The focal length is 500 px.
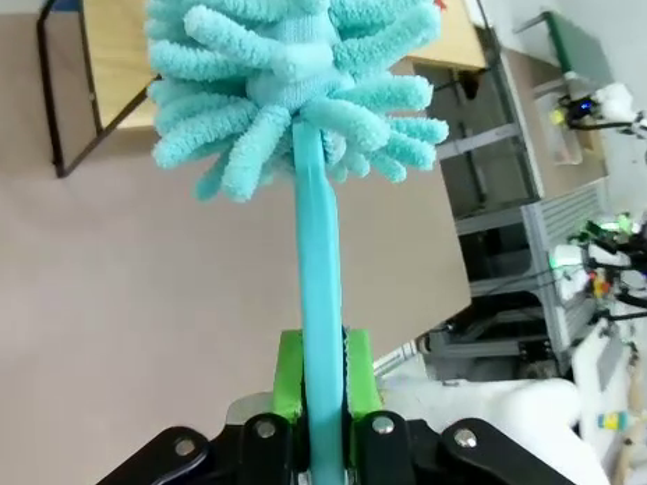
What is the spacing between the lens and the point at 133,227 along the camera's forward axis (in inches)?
23.45

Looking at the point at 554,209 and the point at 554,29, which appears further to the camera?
the point at 554,209

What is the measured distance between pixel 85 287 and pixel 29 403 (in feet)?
0.493

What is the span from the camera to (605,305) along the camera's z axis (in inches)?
99.39

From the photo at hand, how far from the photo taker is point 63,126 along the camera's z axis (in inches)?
21.51

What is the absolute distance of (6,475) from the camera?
0.430m

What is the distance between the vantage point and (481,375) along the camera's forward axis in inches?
96.66

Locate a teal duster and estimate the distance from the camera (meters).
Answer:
[286, 25], 0.117 meters

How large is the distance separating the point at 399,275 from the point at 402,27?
2.776 feet

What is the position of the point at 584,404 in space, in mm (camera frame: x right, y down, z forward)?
(1184, 732, 1988)

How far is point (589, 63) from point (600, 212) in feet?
3.399

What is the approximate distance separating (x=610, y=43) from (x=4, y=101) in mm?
4273

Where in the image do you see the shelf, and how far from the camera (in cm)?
(119, 25), 44.3 cm

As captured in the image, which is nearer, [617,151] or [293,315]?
[293,315]

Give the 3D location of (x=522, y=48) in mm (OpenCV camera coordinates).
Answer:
(946, -923, 2146)

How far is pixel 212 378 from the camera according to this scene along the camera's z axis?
63.7 centimetres

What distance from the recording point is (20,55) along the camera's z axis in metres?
0.515

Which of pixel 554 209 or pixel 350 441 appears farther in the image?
pixel 554 209

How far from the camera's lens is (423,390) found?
1.039 m
